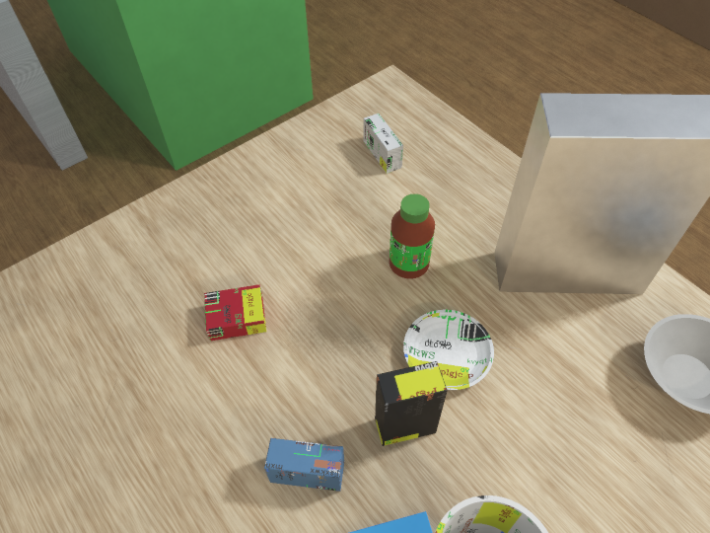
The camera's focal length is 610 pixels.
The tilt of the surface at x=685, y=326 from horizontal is 53 deg.
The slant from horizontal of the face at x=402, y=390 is 0 deg.
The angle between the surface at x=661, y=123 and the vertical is 90 deg.
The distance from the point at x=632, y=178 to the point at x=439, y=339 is 25 cm.
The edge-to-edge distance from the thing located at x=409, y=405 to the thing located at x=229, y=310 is 15 cm.
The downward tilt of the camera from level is 54 deg.
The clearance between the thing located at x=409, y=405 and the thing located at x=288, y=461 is 4 cm.
